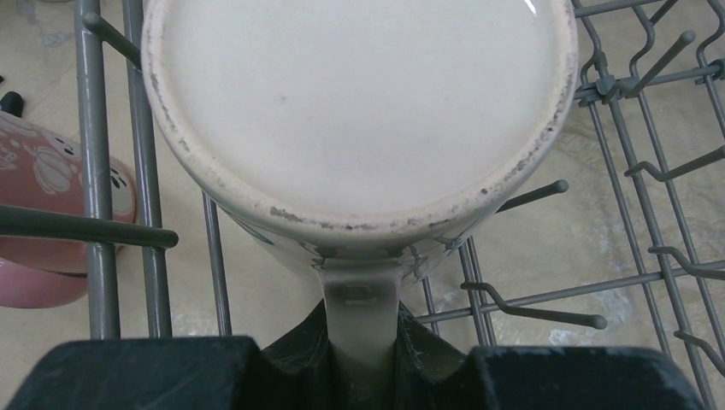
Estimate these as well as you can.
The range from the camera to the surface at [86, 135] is 9.8 cm.
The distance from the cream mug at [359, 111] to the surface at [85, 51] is 8.8 cm.
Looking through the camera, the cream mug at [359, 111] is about 6.1 cm away.
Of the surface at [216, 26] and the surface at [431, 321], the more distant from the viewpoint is the surface at [431, 321].
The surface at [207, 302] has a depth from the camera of 23.9 cm.
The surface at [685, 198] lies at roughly 23.6 cm from the camera.
